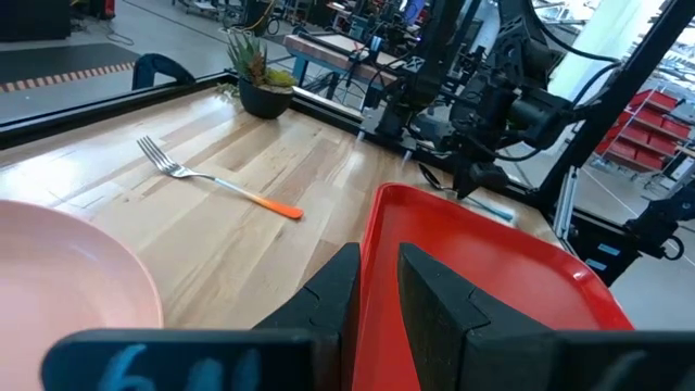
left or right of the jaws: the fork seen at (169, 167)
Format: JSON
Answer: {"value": "left"}
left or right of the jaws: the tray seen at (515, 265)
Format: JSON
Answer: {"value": "right"}
